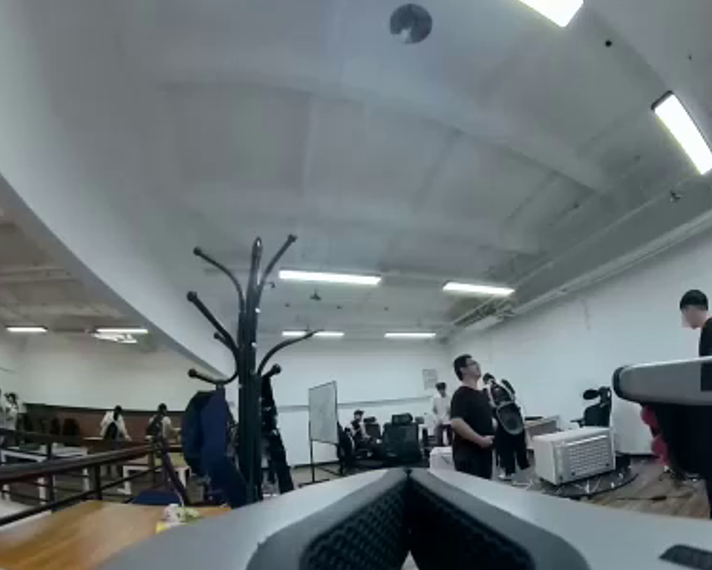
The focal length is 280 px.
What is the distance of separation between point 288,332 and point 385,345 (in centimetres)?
199.3

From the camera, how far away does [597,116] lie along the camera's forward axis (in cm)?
204.1

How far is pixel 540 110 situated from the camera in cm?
214.5

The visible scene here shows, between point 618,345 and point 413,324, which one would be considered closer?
point 618,345

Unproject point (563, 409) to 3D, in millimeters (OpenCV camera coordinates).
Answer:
(3304, 1957, 3530)

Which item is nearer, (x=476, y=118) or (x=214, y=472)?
(x=214, y=472)

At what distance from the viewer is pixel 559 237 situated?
373.9 centimetres

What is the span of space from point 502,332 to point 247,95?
5.491m

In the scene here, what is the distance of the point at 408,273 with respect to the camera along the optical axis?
4516 mm

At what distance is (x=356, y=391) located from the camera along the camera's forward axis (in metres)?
5.422

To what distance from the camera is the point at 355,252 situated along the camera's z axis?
4125mm

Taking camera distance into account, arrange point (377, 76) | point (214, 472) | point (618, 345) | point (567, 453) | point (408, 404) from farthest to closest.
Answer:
point (408, 404) → point (618, 345) → point (377, 76) → point (567, 453) → point (214, 472)

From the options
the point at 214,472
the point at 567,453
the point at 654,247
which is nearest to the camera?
the point at 214,472

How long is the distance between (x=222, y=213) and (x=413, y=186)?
2192mm

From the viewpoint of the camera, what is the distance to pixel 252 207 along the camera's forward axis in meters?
3.268

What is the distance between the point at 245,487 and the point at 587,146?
3802 mm

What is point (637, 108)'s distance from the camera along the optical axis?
182.1 cm

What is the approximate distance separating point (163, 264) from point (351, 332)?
144.35 inches

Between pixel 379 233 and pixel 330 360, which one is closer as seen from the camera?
pixel 379 233

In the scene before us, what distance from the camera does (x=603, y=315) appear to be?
129.97 inches

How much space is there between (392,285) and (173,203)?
3257mm

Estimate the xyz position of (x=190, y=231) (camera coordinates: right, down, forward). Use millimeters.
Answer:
(-2037, -685, 3413)

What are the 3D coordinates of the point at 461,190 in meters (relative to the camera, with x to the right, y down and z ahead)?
(1.197, -1.148, 3.187)
